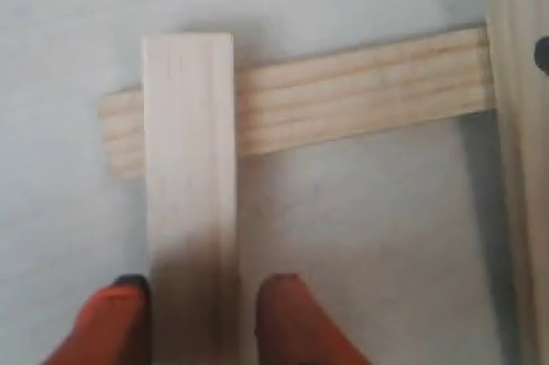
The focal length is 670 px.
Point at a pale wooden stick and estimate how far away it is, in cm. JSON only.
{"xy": [187, 67], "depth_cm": 11.9}
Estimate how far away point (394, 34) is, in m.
0.142
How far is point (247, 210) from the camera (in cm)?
13.6
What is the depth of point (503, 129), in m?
0.134
